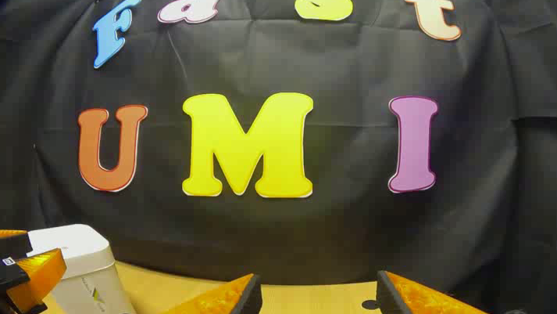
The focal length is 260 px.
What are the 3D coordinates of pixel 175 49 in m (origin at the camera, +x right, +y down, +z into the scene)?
(-0.354, -0.396, 0.711)

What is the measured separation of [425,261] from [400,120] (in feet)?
1.670

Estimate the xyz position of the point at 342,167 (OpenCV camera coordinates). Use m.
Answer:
(0.167, 0.030, 0.637)

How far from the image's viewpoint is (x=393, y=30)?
25.35 inches

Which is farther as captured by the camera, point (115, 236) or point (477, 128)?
point (115, 236)

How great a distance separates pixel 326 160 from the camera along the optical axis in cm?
64.1

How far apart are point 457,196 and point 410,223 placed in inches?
7.04

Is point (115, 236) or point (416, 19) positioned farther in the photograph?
point (115, 236)

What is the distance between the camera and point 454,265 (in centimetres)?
60.2

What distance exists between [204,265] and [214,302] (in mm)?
701

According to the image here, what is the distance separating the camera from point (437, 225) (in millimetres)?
620

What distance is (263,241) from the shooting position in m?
0.671

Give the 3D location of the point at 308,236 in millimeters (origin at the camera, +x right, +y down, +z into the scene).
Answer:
(78, 251, 659)

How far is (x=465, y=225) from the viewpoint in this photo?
0.594 m

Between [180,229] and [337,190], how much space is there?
1.568 ft

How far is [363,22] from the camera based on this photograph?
2.168 ft

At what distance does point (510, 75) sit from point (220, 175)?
3.324 feet

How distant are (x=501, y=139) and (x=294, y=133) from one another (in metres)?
0.673

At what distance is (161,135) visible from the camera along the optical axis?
687mm

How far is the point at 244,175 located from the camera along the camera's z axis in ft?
2.156
